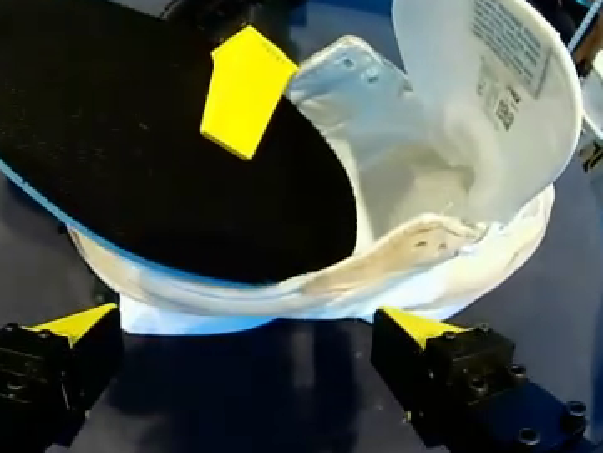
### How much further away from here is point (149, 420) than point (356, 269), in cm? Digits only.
5.3

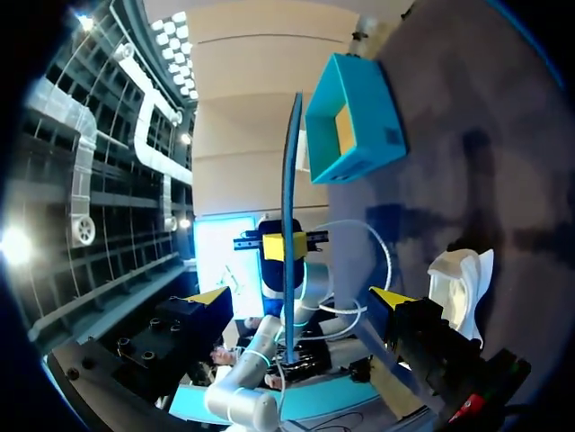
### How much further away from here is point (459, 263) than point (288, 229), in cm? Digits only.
3.9

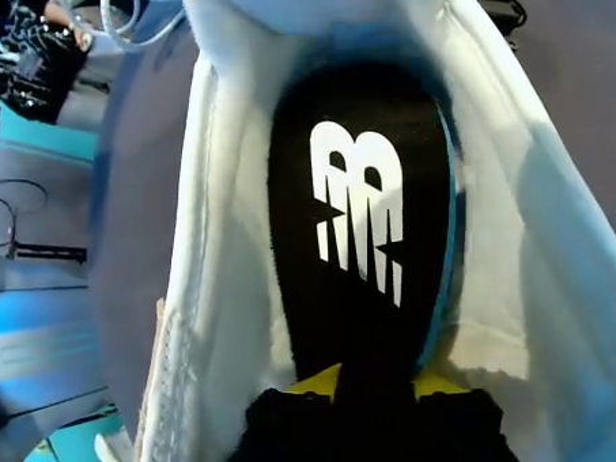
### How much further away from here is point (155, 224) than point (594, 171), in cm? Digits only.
11.9

